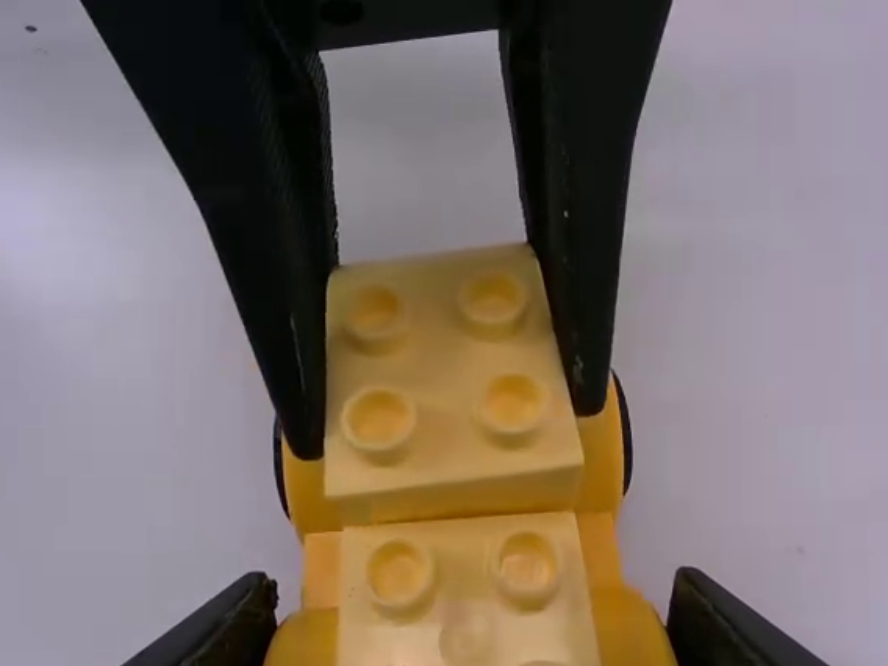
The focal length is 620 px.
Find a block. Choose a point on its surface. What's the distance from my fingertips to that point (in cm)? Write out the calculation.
Where the fingertips would meet: pixel (475, 607), depth ≈ 9.5 cm
Block: pixel (466, 641), depth ≈ 7.1 cm
Ahead = object depth − fingertip depth = 7.1 − 9.5 = -2.4 cm
Right of the fingertips ≈ -0.1 cm
Down from the fingertips ≈ -0.5 cm
Distance = √(ahead² + right² + down²) = √((-2.4)² + (-0.1)² + (-0.5)²) = 2.5 cm
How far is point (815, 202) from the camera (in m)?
0.191
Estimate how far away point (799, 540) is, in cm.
12.3
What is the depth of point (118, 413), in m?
0.147
